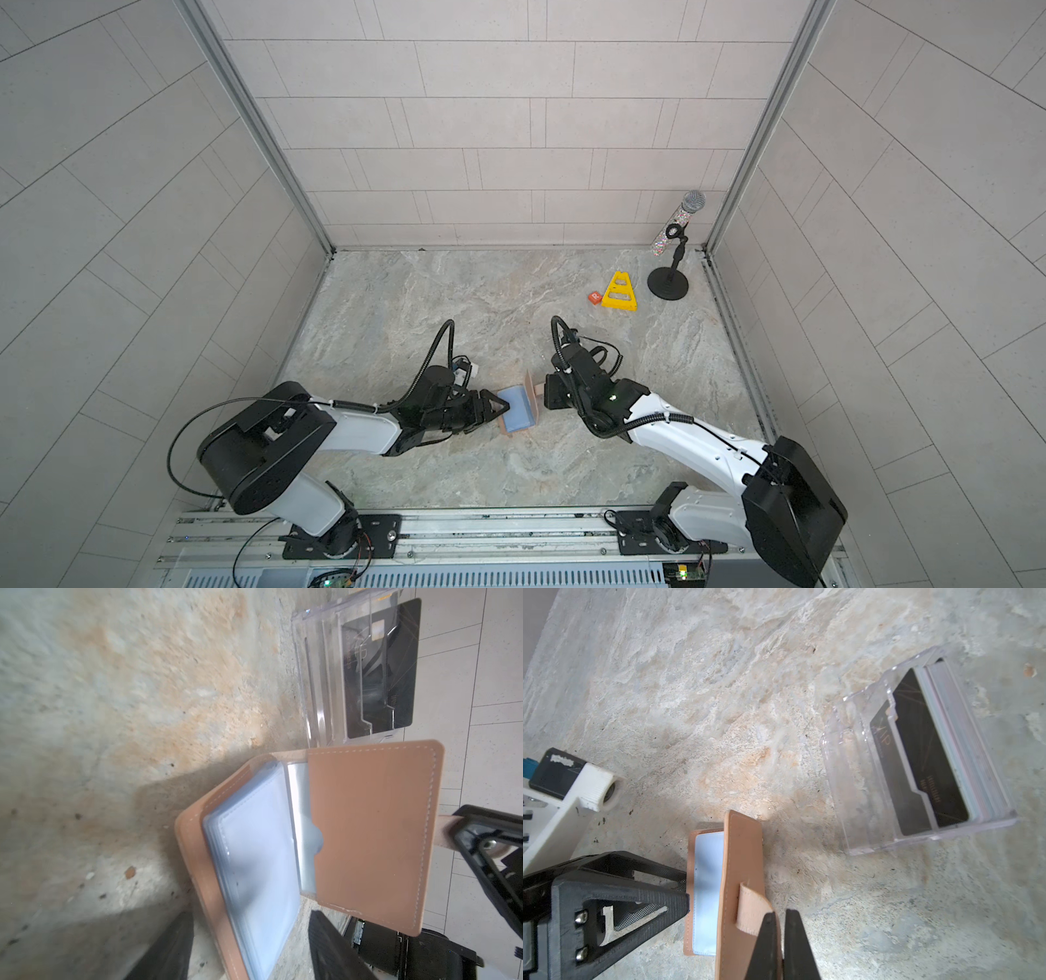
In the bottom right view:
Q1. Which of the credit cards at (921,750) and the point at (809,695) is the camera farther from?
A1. point at (809,695)

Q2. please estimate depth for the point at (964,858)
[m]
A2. 0.16

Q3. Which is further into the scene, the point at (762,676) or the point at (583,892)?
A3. point at (762,676)

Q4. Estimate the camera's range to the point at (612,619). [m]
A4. 0.40

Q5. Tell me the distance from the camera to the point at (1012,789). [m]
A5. 0.16

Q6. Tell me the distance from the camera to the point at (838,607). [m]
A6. 0.25

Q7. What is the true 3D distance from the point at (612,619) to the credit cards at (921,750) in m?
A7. 0.53

